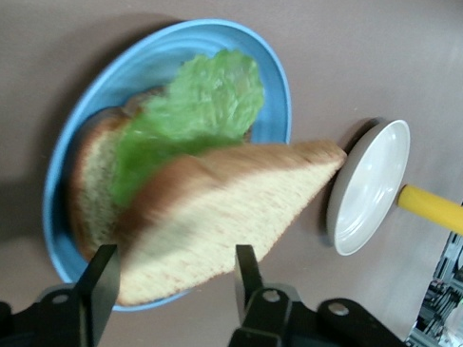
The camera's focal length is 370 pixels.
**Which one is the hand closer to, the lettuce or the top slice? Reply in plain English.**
The top slice.

